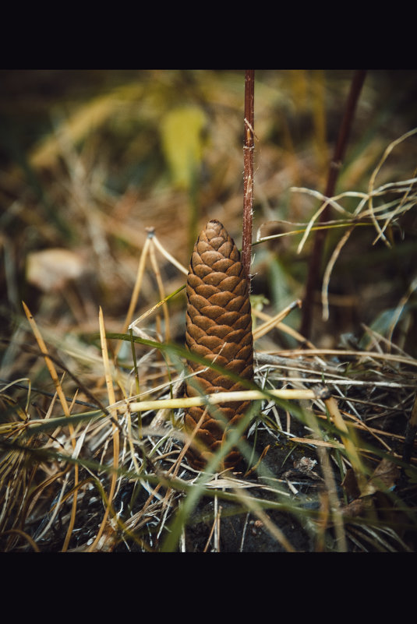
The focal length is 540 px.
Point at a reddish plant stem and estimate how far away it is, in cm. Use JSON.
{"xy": [330, 193], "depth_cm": 30.4}
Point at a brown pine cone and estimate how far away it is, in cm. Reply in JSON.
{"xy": [217, 338], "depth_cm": 20.7}
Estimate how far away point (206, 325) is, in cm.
20.7
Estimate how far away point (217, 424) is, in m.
0.21
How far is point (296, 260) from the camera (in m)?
0.41
